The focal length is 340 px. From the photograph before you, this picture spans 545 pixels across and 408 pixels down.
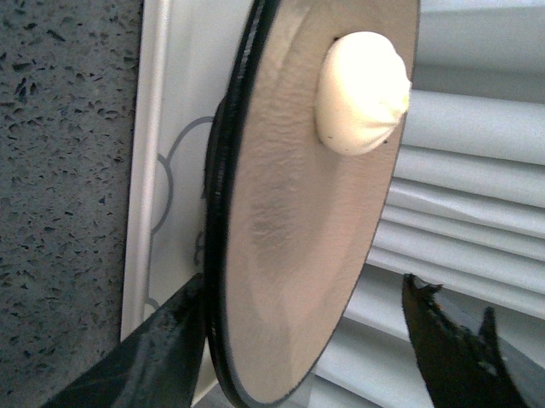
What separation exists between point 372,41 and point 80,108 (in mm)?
118

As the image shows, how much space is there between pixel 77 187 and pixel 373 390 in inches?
18.29

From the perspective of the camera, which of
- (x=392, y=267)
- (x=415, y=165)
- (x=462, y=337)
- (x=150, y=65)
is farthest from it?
(x=392, y=267)

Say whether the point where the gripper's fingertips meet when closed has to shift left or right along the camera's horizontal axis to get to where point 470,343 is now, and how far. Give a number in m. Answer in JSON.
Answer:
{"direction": "right", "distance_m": 0.034}

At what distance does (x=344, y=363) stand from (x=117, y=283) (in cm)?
42.9

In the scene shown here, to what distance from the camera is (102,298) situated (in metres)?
0.109

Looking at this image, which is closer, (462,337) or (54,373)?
(462,337)

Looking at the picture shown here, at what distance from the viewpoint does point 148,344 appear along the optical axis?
0.225 ft

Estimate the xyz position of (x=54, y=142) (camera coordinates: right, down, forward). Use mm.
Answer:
(-55, -17, 85)

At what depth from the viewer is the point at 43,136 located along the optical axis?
0.082m

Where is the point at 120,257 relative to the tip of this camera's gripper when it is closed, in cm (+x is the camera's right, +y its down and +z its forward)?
(-5.8, -0.6, 1.2)

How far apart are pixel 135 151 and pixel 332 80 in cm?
8.7

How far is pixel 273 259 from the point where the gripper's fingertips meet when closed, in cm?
5.6

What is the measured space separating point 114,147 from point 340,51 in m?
0.099

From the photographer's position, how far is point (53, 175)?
0.285 ft

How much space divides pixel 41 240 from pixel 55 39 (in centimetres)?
5.0

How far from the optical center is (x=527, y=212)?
323 millimetres

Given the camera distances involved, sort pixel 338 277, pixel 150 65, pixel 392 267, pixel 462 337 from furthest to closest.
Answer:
pixel 392 267, pixel 338 277, pixel 150 65, pixel 462 337

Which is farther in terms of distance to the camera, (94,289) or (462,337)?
(94,289)

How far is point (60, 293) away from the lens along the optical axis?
0.314 ft

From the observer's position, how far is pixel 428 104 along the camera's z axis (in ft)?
1.173

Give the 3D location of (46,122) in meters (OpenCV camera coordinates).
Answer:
(-0.056, -0.021, 0.082)

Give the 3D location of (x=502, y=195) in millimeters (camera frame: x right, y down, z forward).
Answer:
(228, -12, 332)

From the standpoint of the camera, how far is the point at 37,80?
7.9cm

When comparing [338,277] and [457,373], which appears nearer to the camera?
[457,373]

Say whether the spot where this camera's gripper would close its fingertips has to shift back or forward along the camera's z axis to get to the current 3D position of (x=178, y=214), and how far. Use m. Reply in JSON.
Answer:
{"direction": "forward", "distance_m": 0.025}

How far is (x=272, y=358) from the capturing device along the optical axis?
0.492 ft
